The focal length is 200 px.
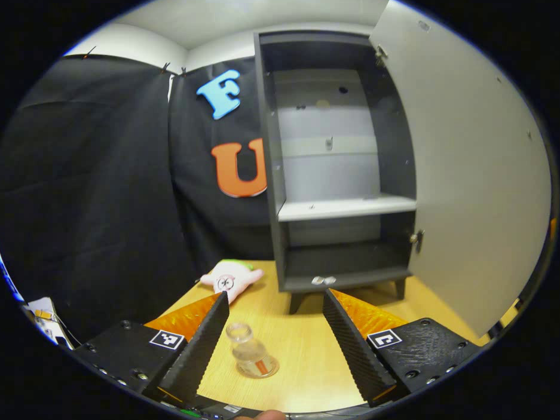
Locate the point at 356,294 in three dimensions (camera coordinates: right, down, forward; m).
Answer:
(0.234, 0.292, 0.499)

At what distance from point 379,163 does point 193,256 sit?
0.98 m

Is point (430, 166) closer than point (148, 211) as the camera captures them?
Yes

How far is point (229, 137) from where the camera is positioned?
0.80m

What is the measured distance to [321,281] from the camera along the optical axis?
0.41 meters

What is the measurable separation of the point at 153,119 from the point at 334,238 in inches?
38.30

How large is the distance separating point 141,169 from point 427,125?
95.9 cm

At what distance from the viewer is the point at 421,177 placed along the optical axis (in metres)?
0.33

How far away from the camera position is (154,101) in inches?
24.50

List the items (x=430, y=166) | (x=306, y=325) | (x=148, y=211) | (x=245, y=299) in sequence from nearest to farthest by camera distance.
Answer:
(x=430, y=166) < (x=306, y=325) < (x=245, y=299) < (x=148, y=211)

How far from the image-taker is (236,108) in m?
0.77

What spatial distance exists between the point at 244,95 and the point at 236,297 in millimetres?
963

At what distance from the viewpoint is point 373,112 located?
529 millimetres

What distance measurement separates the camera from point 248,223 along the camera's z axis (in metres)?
0.85

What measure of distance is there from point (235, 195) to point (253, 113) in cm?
43.7

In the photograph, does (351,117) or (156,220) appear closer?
(351,117)

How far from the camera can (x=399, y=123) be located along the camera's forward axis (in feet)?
1.27

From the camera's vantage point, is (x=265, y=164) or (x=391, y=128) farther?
(x=391, y=128)

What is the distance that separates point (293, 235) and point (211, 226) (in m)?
0.45

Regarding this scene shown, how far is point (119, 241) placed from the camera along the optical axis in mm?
549

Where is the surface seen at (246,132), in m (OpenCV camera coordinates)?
(-0.150, -0.395, 0.783)

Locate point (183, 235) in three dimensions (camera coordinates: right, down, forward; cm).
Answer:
(-48.0, 14.1, 85.5)

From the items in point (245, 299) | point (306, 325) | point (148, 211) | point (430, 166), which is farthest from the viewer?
point (148, 211)
